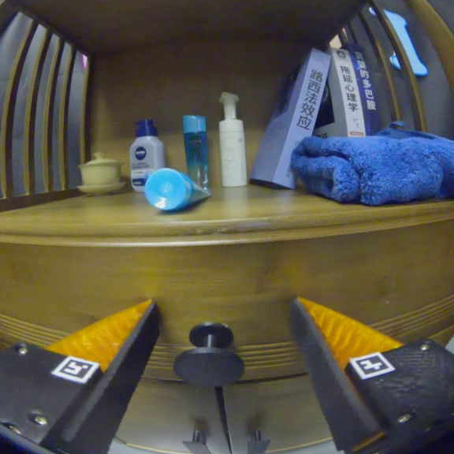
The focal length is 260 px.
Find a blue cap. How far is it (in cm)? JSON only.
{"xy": [169, 186], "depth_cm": 17.7}
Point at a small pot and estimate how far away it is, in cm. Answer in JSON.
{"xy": [99, 172], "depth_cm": 38.9}
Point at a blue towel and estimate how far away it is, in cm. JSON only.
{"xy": [397, 166], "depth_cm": 15.4}
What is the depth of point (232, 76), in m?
0.471
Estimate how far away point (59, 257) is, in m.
0.140
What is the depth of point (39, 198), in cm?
31.6
